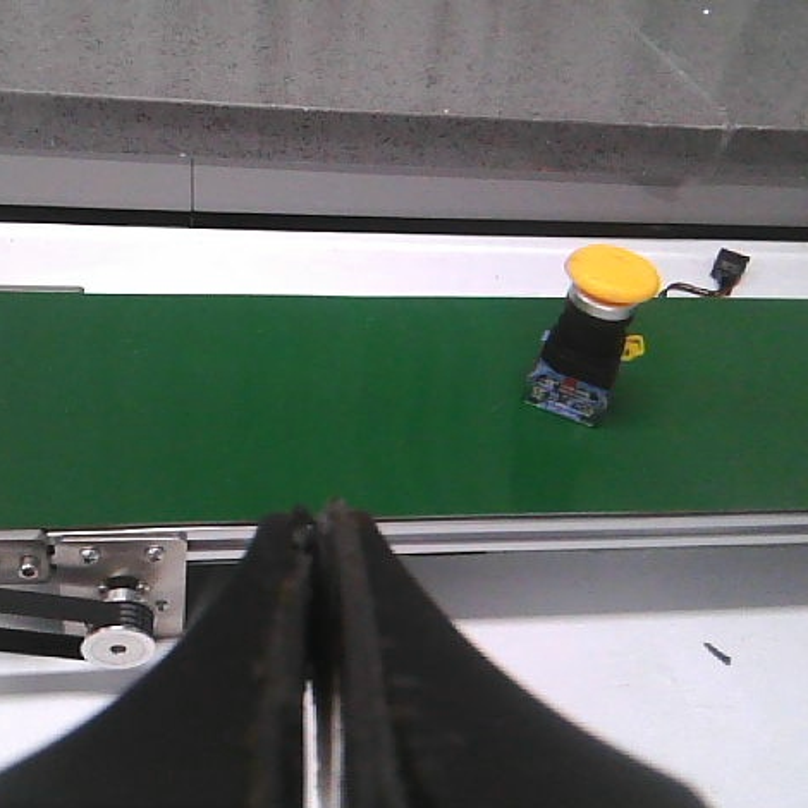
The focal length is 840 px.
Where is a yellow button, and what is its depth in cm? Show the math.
Pixel: (609, 274)
Opposite edges: (566, 263), (659, 286)
Size in the image = √((659 - 566)² + (286 - 263)²) = 96 px
Actual size ≈ 3.9 cm
Distance from the camera = focal length × actual size / size in the image = 840 × 3.9 / 96 = 34.1 cm
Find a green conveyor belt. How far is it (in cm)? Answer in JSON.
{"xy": [40, 408], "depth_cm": 36.4}
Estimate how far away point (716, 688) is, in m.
0.370
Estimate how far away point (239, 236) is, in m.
0.605
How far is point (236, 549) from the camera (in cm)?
33.3
